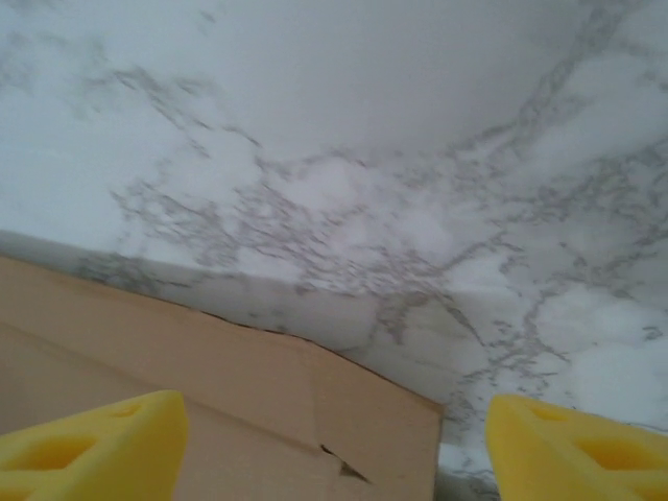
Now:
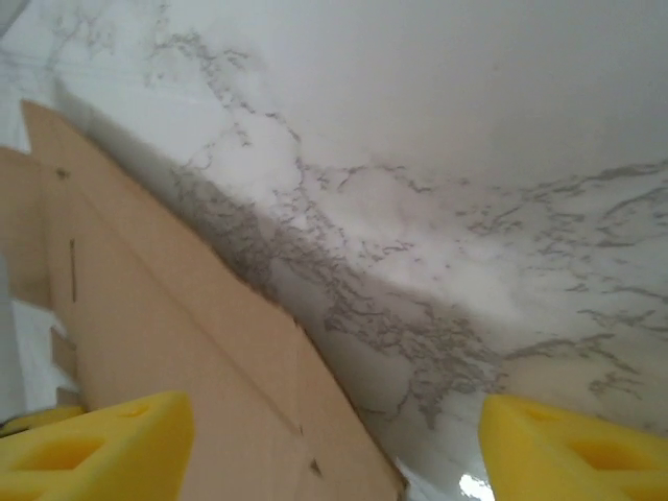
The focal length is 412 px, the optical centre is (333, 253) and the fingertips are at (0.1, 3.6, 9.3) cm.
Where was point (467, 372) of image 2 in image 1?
[419, 288]
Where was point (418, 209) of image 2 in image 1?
[366, 179]
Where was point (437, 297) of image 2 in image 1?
[390, 240]
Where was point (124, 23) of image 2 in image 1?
[46, 64]
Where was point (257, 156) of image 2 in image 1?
[217, 164]
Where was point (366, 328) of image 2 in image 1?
[335, 281]
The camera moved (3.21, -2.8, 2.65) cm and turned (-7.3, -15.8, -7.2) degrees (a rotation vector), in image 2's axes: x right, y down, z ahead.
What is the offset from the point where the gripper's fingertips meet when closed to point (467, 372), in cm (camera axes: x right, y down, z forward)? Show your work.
In image 1: (419, 288)
Lens distortion: small
Without the rotation = (419, 288) rotated by (7.3, 15.8, 7.2) degrees = (545, 255)
Disparity in y = 255 − 372 = -117 px
Pixels from centre = 255 − 253 = 2 px
Depth = (focal length × move down − pixels from centre × move ahead) ÷ disparity = (412 × (-2.8) − 2 × 2.65) ÷ (-117) = (-1153.6 − 5.3) ÷ (-117) = -1158.9 ÷ (-117) = 9.9 cm
Right of the camera = (x − centre x) × depth ÷ focal length = (467 − 333) × 9.9 ÷ 412 = 3.2 cm
Down from the camera = (y − centre y) × depth ÷ focal length = (372 − 253) × 9.9 ÷ 412 = 2.9 cm
Offset = (right, down, depth) − fingertips = (3.2, 2.9, 9.9) − (0.1, 3.6, 9.3) = (3.1, -0.7, 0.6) cm
Between the fingers? maybe
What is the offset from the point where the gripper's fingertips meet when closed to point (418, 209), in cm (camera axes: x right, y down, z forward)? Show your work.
In image 1: (366, 179)
Lens distortion: small
Without the rotation = (366, 179) rotated by (7.3, 15.8, 7.2) degrees = (503, 129)
Disparity in x = 503 − 418 = 85 px
Pixels from centre = 503 − 333 = 170 px
Depth = (focal length × move right − pixels from centre × move ahead) ÷ disparity = (412 × 3.21 − 170 × 2.65) ÷ 85 = (1322.52 − 450.5) ÷ 85 = 872.02 ÷ 85 = 10.3 cm
Right of the camera = (x − centre x) × depth ÷ focal length = (418 − 333) × 10.3 ÷ 412 = 2.1 cm
Down from the camera = (y − centre y) × depth ÷ focal length = (209 − 253) × 10.3 ÷ 412 = -1.1 cm
Offset = (right, down, depth) − fingertips = (2.1, -1.1, 10.3) − (0.1, 3.6, 9.3) = (2.0, -4.7, 1.0) cm
Between the fingers? no
